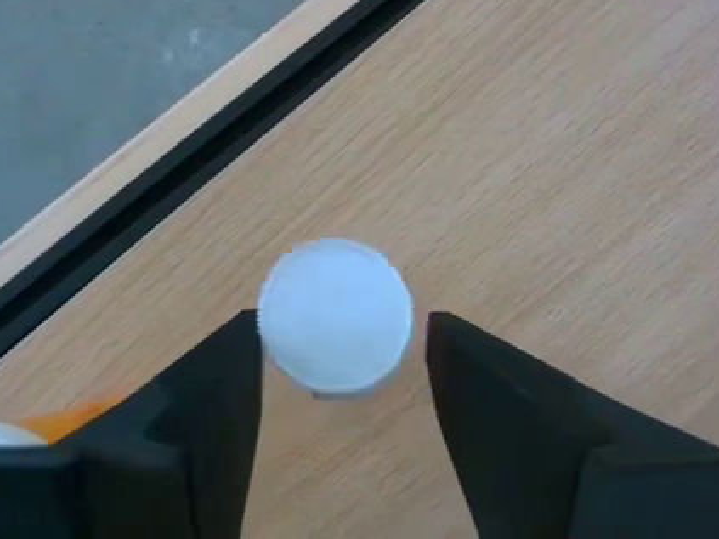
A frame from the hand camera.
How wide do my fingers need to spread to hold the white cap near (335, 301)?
0.025 meters.
